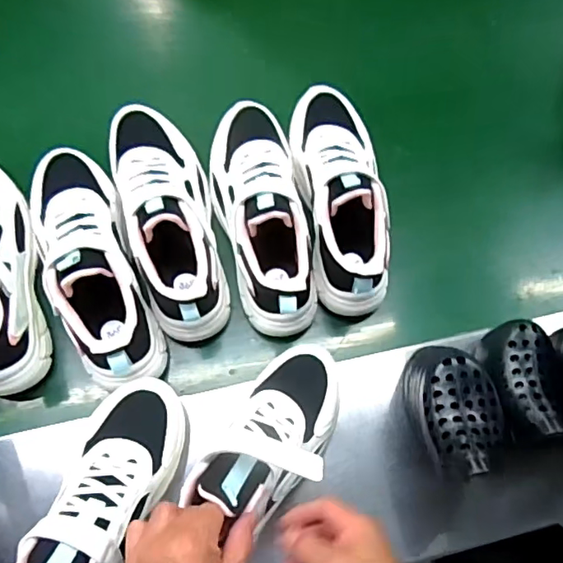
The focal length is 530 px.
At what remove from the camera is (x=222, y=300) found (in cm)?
61.6

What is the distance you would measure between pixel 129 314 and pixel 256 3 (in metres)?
0.480

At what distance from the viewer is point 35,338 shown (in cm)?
58.9

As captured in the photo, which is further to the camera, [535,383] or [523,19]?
[523,19]

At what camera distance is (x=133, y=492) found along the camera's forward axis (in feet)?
1.532

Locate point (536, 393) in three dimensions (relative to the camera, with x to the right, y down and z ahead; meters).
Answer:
(0.248, 0.111, 0.489)

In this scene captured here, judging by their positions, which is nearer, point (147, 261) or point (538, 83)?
point (147, 261)

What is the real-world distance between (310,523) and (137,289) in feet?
0.961

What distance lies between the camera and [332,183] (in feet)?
1.881

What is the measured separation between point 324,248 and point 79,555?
0.376 metres

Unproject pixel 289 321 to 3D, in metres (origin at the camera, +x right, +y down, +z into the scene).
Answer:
(0.010, 0.050, 0.602)

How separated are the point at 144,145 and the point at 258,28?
274 millimetres

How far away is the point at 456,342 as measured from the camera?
61.7 cm

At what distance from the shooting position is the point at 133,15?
0.755 meters

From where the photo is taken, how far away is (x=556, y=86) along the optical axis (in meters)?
0.772

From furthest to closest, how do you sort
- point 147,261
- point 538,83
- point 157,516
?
point 538,83, point 147,261, point 157,516

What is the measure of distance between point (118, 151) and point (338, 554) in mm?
490

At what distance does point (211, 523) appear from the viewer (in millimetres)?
392

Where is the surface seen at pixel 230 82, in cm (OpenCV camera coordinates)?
(-6.5, -25.5, 80.2)

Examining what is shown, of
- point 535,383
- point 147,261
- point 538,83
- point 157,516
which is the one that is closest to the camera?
point 157,516

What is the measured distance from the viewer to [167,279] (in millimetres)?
611

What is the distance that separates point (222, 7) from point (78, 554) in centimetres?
68.6

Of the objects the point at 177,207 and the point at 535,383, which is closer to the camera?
the point at 535,383
